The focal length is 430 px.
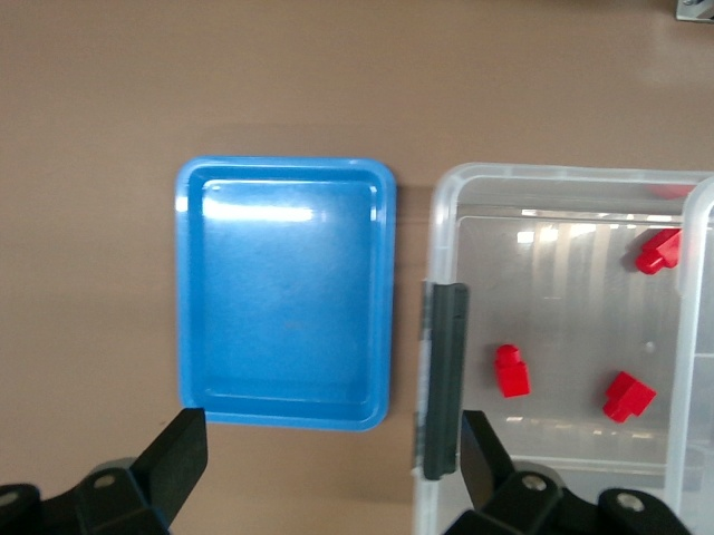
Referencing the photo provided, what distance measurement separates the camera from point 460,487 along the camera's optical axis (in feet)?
1.54

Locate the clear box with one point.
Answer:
[446,223]

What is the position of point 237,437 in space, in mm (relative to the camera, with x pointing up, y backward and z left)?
(-222, -579, 166)

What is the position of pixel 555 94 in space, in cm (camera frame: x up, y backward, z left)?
(21.2, -51.0, -23.1)

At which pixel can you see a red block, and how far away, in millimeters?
(512, 369), 511 millimeters

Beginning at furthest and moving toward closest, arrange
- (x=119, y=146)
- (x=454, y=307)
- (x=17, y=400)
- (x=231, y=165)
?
1. (x=17, y=400)
2. (x=119, y=146)
3. (x=231, y=165)
4. (x=454, y=307)

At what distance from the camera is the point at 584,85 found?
1.664 feet

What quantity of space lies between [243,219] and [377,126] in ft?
0.66

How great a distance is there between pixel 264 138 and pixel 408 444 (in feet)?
1.42

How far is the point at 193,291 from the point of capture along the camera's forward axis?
542mm

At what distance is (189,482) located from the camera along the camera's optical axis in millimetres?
137

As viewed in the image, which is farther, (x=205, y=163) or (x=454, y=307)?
(x=205, y=163)

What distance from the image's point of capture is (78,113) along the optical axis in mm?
545

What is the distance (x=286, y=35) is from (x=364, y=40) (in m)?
0.10

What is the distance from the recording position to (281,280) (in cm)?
55.3

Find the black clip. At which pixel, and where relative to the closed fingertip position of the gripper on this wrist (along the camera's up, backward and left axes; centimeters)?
(445,378), offset (-3.1, -21.4, -8.5)

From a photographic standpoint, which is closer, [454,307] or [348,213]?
[454,307]

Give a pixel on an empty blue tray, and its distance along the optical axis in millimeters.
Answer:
(288, 307), 556 millimeters

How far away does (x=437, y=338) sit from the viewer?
37.6 cm

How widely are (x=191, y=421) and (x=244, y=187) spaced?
0.44 metres

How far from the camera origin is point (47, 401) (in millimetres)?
589
